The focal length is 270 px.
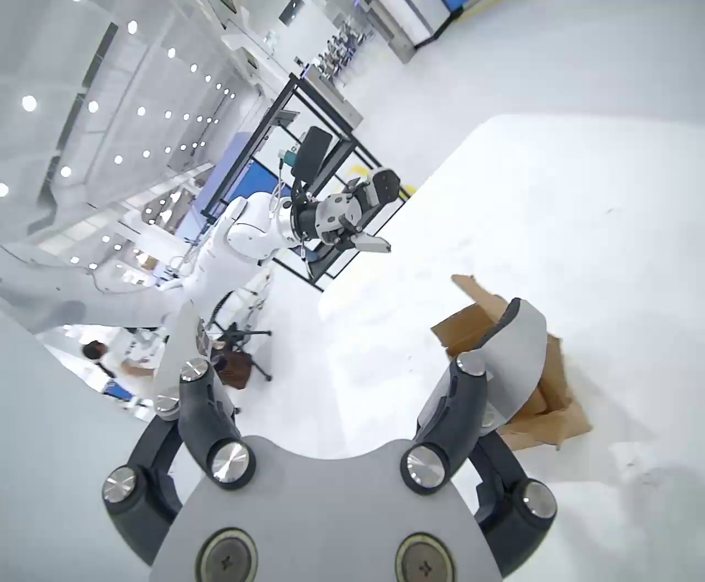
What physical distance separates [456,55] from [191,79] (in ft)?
12.256

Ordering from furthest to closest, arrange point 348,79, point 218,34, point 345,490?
point 348,79
point 218,34
point 345,490

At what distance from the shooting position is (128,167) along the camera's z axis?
3.903 meters

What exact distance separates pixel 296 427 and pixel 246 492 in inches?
66.88

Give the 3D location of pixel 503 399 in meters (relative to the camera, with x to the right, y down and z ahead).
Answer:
(0.048, 0.032, 0.071)

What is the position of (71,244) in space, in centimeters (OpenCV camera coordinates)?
(-318.6, -51.0, 318.0)

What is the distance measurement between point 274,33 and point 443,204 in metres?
4.835

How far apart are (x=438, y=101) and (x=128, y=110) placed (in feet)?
12.477

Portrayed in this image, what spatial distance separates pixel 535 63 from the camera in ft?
4.888

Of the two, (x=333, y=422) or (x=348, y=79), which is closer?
(x=333, y=422)

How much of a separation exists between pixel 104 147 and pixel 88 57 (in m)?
1.159

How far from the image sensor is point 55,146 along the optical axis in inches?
107.18

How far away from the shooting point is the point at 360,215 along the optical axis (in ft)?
1.247

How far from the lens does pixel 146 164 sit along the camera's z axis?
4.184 m

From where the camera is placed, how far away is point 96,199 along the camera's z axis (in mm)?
3719

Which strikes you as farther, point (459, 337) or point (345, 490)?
point (459, 337)

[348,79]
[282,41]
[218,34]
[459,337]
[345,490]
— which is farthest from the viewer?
[348,79]

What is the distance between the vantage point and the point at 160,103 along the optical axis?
368.0 cm

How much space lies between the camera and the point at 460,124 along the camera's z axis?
6.064ft

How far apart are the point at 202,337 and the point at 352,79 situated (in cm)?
526.3

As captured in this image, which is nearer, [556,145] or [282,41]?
[556,145]

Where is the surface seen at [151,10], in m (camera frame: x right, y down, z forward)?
(-1.978, -3.080, 2.667)

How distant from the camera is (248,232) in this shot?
0.444 m
